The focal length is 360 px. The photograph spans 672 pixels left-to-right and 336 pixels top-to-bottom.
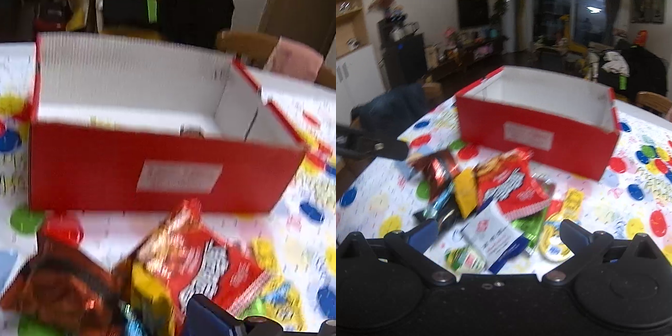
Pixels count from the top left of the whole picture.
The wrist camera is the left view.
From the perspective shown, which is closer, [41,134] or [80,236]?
[41,134]

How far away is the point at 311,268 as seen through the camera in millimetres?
389

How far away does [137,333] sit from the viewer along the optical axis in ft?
0.77

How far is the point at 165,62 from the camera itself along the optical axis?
499mm

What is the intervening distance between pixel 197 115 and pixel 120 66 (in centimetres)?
15.0

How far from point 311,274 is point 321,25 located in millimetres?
2711

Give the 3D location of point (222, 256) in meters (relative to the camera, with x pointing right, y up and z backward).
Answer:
(0.049, -0.074, -0.301)

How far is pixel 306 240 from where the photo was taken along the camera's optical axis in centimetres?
42.1

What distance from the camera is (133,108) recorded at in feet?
1.74

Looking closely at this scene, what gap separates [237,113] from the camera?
50.5cm

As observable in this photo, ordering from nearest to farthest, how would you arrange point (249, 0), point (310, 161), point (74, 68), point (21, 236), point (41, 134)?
1. point (41, 134)
2. point (21, 236)
3. point (74, 68)
4. point (310, 161)
5. point (249, 0)

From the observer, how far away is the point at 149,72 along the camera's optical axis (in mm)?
503

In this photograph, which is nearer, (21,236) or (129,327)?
(129,327)

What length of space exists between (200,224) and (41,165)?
0.15m

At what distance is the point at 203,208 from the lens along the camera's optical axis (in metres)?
0.40

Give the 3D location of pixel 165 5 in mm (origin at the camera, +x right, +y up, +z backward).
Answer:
(27, 953, -1971)

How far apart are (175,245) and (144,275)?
0.04 meters
